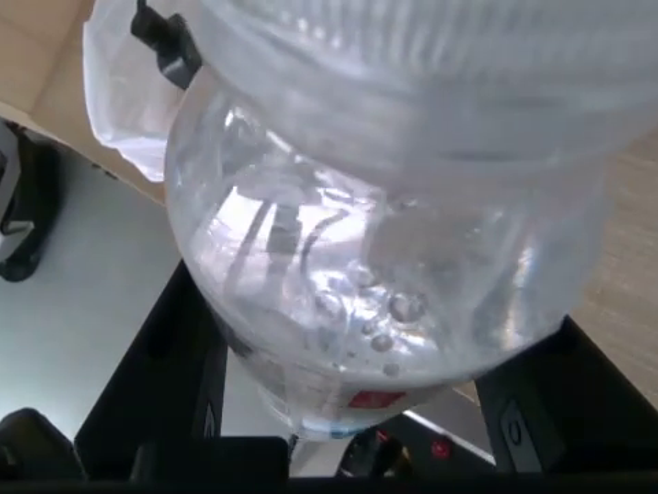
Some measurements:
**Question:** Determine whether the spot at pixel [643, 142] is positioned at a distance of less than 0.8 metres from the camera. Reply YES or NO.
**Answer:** YES.

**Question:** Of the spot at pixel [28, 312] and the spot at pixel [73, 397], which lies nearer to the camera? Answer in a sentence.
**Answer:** Comparing the spot at pixel [28, 312] and the spot at pixel [73, 397], the smaller distance from the camera belongs to the spot at pixel [73, 397].

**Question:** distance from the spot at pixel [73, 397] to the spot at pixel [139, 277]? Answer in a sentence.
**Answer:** In the real scene, the spot at pixel [73, 397] and the spot at pixel [139, 277] are separated by 0.5 metres, point to point.

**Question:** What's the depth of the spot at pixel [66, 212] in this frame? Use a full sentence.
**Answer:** The distance from the camera to the spot at pixel [66, 212] comes out to 1.9 metres.

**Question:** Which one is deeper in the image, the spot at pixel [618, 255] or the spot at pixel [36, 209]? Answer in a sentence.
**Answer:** When the spot at pixel [36, 209] and the spot at pixel [618, 255] are compared by camera distance, the farther is the spot at pixel [36, 209].

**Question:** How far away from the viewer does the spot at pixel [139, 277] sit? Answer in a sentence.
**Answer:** The spot at pixel [139, 277] appears at a camera distance of 1.6 metres.

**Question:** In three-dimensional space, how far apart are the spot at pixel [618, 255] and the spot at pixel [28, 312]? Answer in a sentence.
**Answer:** Taking depth into account, the spot at pixel [618, 255] and the spot at pixel [28, 312] are 2.2 metres apart.

